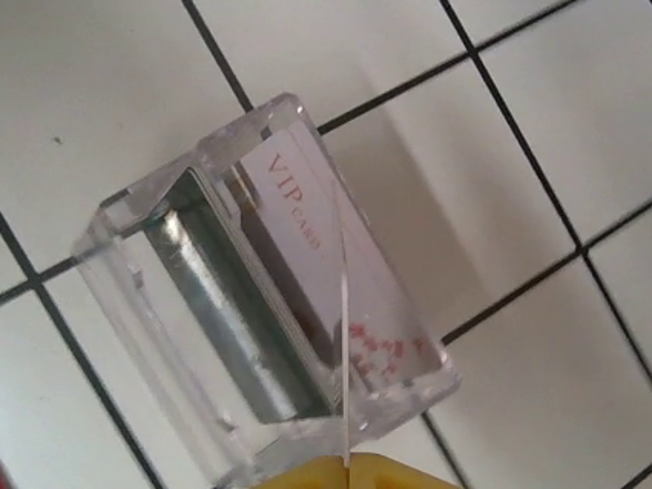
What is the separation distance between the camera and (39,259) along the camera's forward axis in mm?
218

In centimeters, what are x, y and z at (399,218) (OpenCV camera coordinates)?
(3.0, -1.1, 24.9)

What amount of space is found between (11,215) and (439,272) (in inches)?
6.47

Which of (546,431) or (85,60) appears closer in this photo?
(85,60)

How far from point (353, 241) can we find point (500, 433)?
12.1 cm

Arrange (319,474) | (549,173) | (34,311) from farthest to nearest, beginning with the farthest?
(549,173), (34,311), (319,474)

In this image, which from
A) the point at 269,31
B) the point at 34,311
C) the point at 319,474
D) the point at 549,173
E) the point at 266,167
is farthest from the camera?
the point at 549,173

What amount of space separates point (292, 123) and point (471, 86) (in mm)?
116

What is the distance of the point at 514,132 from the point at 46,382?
0.699 feet

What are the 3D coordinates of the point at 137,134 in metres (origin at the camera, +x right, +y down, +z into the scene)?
(-0.071, -0.041, 0.231)

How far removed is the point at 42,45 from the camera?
227mm

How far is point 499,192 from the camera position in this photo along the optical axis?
26.1 centimetres

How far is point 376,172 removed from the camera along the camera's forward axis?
0.819ft

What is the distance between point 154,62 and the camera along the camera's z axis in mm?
235

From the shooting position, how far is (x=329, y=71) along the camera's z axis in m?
0.250

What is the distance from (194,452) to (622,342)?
0.620 ft

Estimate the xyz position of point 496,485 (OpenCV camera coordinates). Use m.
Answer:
(0.071, 0.100, 0.245)

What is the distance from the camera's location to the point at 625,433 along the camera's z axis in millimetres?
261

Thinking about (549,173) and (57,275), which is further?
(549,173)

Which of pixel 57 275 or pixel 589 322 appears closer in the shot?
pixel 57 275

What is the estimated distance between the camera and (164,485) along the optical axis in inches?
8.59

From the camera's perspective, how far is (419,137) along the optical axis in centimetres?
25.6

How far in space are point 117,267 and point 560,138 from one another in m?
0.195
